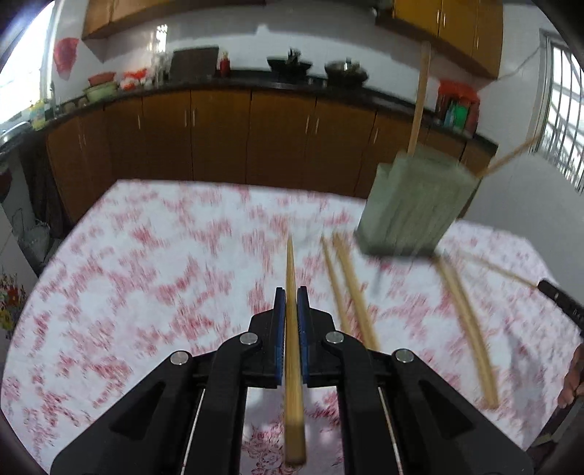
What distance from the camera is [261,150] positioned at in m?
1.336

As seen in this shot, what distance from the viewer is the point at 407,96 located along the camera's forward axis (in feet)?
4.946

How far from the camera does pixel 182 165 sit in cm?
137.0

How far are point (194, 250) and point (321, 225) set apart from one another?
18.0cm

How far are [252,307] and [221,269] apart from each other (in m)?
0.059

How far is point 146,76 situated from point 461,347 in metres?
2.376

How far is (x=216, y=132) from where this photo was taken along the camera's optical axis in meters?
1.239

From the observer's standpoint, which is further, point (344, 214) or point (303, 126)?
point (303, 126)

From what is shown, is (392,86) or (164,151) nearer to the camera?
(164,151)

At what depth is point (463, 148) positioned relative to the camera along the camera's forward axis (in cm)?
124.4

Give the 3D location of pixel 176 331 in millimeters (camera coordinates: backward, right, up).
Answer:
(-176, -106, -87)

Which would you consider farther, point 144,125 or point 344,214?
point 144,125

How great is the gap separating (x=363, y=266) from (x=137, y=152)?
1.694m

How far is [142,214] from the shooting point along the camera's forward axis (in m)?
0.289

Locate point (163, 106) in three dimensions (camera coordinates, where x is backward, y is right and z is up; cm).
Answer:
(-108.7, -81.5, 83.1)

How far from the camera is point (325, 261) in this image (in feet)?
0.904

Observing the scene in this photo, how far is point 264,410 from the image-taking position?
0.452 feet
